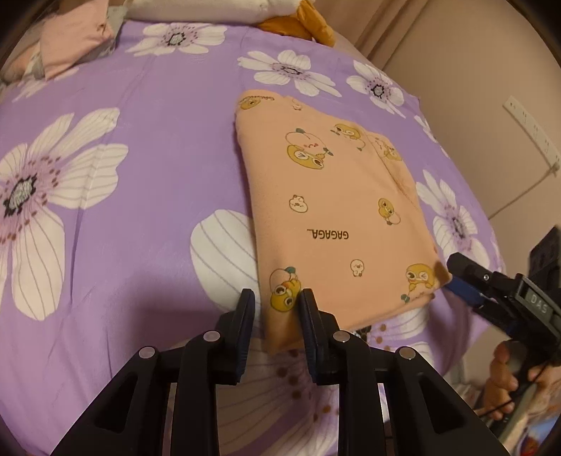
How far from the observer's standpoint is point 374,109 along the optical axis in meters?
0.445

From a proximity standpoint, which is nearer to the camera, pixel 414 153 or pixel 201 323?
pixel 201 323

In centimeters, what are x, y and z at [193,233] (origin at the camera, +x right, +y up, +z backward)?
(-5.6, -0.3, -13.4)

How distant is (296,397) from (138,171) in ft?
0.636

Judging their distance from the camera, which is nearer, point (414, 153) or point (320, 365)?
point (320, 365)

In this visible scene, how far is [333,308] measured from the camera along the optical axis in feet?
0.403

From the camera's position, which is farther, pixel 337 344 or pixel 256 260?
pixel 256 260

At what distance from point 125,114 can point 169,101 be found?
2.20 inches

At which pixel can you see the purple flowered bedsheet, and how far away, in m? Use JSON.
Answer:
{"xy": [139, 174], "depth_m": 0.143}

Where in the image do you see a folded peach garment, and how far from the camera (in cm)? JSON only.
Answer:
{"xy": [335, 216], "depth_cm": 15.2}

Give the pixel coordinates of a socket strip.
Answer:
[530, 127]

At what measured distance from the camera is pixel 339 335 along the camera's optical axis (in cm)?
7.6

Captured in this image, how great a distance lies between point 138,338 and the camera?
0.088m

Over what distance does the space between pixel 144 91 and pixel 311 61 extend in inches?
17.68

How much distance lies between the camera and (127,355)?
8.0 centimetres

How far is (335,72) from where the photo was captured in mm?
490

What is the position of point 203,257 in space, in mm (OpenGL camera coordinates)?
(-47, -18, -129)

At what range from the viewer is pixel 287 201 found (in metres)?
0.142

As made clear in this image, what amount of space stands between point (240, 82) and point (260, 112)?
0.164 metres

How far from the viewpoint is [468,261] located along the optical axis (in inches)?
5.18
